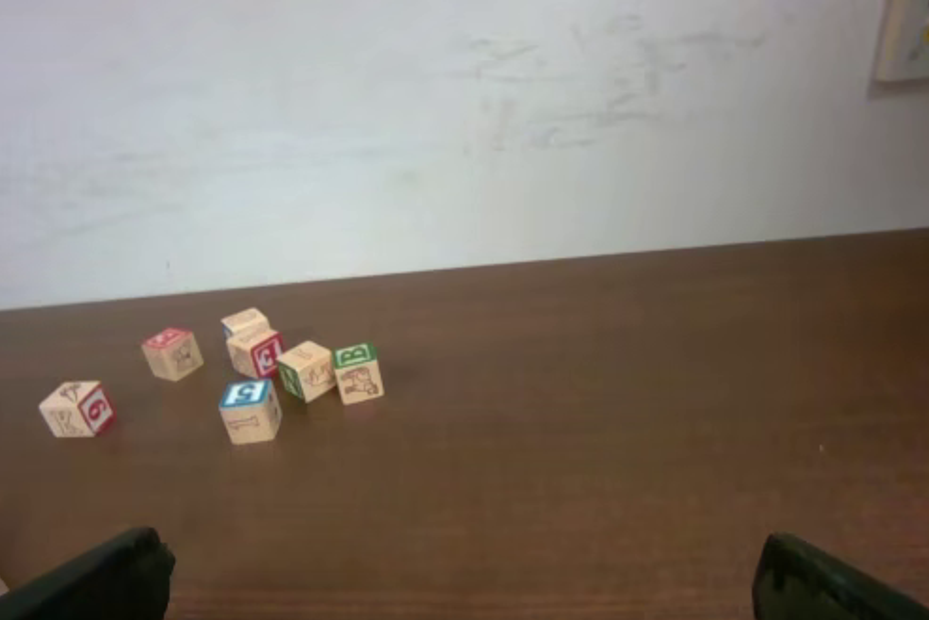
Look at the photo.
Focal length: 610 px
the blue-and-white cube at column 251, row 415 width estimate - 3.6 cm.
